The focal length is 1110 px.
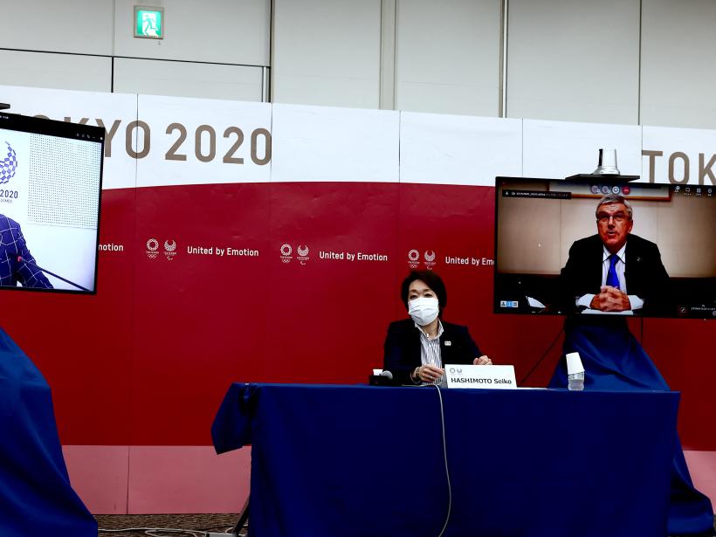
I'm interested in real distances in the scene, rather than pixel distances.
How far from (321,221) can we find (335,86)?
1.28m

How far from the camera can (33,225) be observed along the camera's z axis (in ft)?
13.3

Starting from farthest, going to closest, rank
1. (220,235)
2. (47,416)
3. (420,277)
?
(220,235) → (420,277) → (47,416)

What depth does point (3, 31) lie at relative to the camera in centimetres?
653

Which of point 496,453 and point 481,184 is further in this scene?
point 481,184

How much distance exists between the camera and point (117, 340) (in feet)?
18.5

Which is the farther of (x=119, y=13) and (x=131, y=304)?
(x=119, y=13)

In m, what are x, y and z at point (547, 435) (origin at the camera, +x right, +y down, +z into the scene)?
(0.71, 0.63, 4.16)

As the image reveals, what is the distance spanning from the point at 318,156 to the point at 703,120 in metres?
2.80

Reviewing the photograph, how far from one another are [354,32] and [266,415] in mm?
3530

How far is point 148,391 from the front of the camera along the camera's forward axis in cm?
566

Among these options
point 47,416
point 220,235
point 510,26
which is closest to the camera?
point 47,416

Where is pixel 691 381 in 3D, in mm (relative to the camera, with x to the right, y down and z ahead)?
(1867, 630, 6189)

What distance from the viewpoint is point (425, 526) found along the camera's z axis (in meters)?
4.12

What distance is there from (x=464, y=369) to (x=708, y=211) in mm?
2128

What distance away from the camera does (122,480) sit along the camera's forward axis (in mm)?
5605

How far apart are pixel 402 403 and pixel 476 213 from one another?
2.19 meters

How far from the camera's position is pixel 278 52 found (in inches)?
267

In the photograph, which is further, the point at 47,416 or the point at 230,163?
the point at 230,163

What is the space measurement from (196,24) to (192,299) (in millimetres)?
1932

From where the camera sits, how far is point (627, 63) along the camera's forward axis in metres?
7.20

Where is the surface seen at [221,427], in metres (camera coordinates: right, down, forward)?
(-0.51, 0.59, 4.12)

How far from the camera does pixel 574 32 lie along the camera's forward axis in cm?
716
